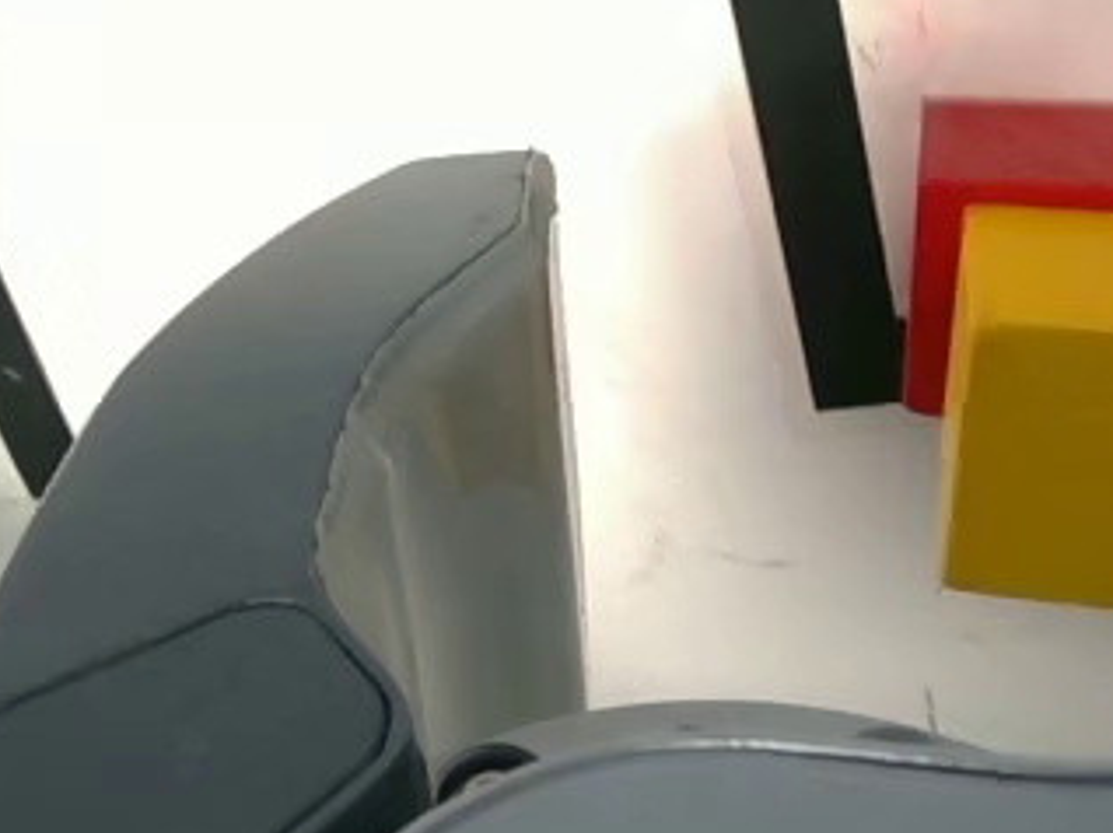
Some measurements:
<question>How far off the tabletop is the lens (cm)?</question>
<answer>around 23.6cm</answer>
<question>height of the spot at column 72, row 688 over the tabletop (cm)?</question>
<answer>around 18.8cm</answer>
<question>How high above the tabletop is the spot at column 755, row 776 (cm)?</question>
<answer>around 19.0cm</answer>
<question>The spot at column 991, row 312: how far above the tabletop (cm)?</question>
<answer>around 7.5cm</answer>
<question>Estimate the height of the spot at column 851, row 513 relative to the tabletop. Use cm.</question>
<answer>around 0.0cm</answer>
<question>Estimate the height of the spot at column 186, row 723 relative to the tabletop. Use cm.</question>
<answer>around 18.9cm</answer>
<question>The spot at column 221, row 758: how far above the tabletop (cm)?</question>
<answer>around 19.1cm</answer>
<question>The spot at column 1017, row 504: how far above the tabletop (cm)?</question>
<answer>around 7.9cm</answer>
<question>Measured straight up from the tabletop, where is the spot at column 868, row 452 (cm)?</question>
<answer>around 0.0cm</answer>
